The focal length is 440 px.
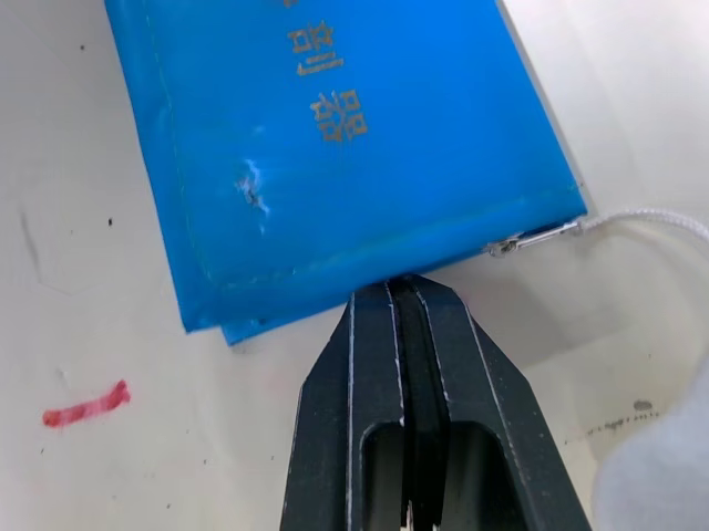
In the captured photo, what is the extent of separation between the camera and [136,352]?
107 mm

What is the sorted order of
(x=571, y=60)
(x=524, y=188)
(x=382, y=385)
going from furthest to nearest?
(x=571, y=60)
(x=524, y=188)
(x=382, y=385)

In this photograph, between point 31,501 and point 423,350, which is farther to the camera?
point 31,501

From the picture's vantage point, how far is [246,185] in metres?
0.092

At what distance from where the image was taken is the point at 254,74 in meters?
0.097

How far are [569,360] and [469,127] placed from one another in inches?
2.42

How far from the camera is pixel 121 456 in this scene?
104 mm

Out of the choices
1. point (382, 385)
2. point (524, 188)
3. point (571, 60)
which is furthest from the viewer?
point (571, 60)

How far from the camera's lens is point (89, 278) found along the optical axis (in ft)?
0.358

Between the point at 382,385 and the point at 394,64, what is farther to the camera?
the point at 394,64

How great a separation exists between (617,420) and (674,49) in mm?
99

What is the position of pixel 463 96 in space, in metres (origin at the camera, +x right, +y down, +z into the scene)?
(0.024, -0.036, 0.096)

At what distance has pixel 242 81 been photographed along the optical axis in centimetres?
9.7

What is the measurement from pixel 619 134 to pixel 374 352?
9.2 cm

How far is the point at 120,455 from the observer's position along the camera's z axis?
104 millimetres

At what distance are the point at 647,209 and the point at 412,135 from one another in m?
0.066

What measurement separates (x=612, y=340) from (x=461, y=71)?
0.074 metres

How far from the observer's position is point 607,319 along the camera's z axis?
10.7cm

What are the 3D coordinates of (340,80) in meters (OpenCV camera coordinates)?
(-0.003, -0.040, 0.097)

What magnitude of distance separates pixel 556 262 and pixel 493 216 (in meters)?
0.030

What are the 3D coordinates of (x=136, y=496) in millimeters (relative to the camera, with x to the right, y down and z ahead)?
(-51, 56, 102)

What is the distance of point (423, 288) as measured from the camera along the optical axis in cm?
8.9

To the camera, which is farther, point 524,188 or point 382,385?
point 524,188
